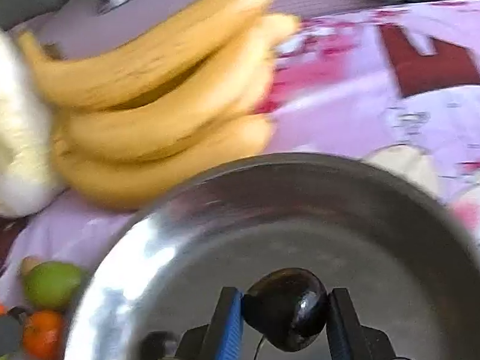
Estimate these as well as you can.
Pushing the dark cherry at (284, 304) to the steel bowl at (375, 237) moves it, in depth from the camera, farther
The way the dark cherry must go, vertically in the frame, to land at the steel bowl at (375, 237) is up.
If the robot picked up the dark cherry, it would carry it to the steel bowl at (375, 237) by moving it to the right in the frame.
